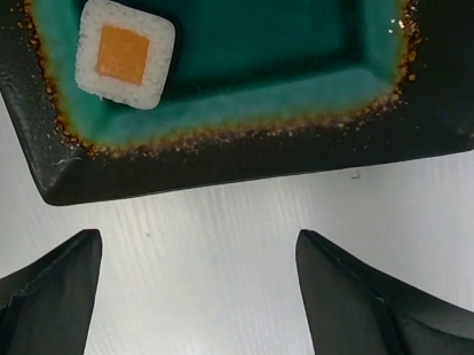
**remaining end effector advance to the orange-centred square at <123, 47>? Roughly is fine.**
8 centimeters

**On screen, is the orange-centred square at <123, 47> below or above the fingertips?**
above

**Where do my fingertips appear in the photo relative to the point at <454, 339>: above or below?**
above

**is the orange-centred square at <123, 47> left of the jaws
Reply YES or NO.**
YES

